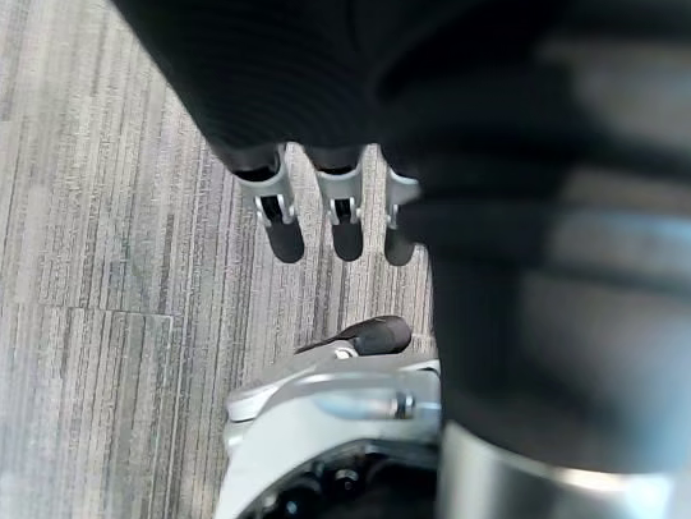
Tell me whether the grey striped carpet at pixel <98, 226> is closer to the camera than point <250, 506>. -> No.
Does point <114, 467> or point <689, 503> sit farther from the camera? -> point <114, 467>
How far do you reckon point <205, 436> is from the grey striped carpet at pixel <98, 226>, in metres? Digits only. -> 0.334
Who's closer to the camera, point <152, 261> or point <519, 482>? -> point <519, 482>
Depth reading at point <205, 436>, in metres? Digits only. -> 0.556
